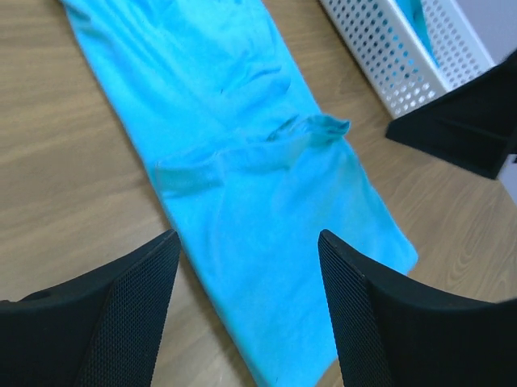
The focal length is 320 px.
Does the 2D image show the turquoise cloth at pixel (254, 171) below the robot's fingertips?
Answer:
No
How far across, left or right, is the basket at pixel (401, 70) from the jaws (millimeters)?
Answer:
Right by 182mm
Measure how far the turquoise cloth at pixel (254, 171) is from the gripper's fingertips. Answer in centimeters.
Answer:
12.0cm
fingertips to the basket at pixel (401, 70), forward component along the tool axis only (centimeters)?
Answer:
29.2cm
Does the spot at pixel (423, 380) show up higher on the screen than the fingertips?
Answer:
No
